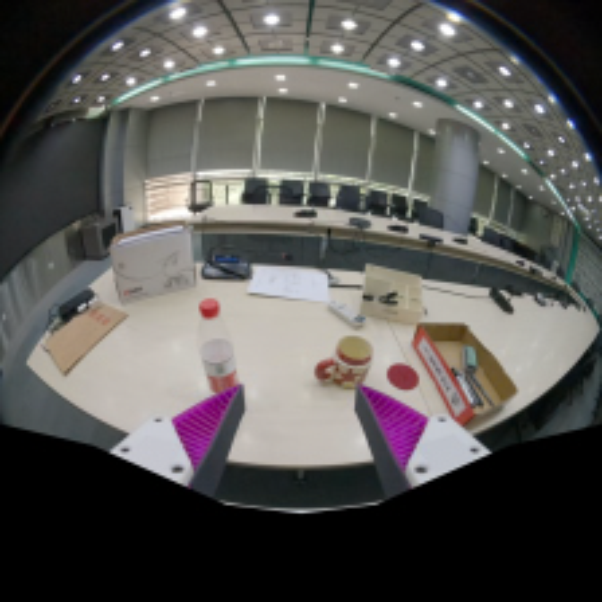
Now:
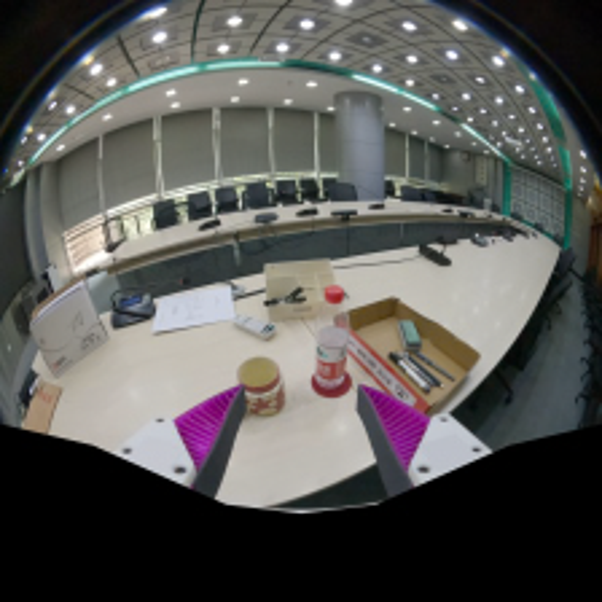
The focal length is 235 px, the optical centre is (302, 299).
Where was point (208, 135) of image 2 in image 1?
[311, 128]
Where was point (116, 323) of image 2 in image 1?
[207, 275]
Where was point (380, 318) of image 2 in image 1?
[449, 339]
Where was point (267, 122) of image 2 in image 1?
[369, 130]
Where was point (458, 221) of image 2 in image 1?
[526, 276]
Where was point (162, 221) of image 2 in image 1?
[253, 197]
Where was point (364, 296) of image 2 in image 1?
[439, 317]
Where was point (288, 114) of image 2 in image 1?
[390, 127]
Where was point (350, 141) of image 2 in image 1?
[446, 169]
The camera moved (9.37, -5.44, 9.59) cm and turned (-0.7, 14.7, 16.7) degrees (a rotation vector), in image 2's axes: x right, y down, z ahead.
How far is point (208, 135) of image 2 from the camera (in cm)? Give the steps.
Match in image 1: (311, 128)
Lens distortion: too large to triangulate
Estimated depth ≈ 382.2 cm
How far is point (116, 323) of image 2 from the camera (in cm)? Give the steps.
Match in image 1: (207, 275)
Lens distortion: too large to triangulate
Estimated depth ≈ 67.4 cm
